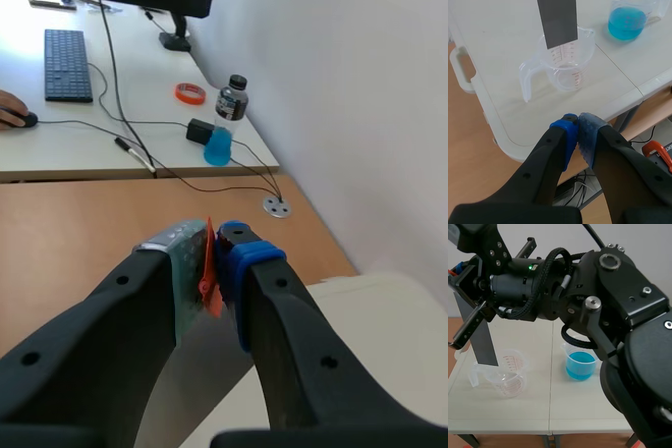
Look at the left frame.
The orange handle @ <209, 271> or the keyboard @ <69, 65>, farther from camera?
The keyboard is more distant.
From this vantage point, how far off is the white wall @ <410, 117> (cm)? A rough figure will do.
Estimated at 71 cm.
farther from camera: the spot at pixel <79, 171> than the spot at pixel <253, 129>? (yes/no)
No
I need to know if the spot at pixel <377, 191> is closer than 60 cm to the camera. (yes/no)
No
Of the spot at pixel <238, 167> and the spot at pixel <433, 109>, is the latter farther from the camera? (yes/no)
No
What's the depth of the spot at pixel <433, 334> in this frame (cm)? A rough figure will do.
The camera is 50 cm from the spot at pixel <433, 334>.
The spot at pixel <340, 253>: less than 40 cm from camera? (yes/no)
No
